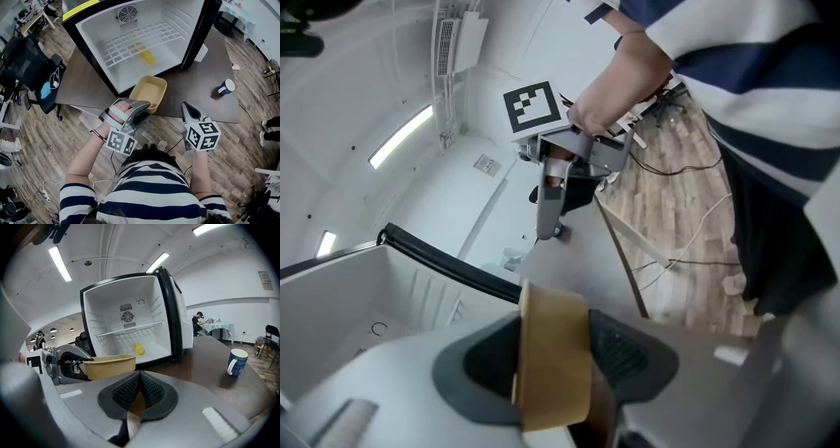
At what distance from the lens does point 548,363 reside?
68 millimetres

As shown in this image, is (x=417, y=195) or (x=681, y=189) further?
(x=417, y=195)

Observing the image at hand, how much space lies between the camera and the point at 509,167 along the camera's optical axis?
3.73m

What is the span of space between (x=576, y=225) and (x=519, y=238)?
10.266 feet

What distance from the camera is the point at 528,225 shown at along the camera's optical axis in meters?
3.65

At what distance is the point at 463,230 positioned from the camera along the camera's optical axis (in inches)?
111.75

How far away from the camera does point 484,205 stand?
318.7 cm

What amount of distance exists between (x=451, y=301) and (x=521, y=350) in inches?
14.87

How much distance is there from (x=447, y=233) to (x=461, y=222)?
373 millimetres

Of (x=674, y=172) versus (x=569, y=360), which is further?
(x=674, y=172)

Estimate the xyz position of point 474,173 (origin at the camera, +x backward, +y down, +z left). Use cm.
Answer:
(-323.2, -121.1, 200.2)

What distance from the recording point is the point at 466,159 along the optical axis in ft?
10.54

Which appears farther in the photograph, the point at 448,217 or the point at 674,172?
the point at 448,217

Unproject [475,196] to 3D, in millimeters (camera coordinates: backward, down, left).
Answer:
(-3142, -651, 1873)

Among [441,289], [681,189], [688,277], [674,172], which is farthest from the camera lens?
[674,172]

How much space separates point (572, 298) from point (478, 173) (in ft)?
12.91

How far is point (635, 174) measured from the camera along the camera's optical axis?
171.2 centimetres

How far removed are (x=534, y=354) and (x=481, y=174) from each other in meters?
3.95

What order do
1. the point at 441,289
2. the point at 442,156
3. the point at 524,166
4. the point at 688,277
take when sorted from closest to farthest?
the point at 441,289
the point at 688,277
the point at 442,156
the point at 524,166

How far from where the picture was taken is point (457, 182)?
9.830ft

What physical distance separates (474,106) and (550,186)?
161.79 inches

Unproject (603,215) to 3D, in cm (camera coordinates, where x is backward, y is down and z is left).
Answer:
(-41.6, -2.5, -12.0)

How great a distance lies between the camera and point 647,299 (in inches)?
34.57
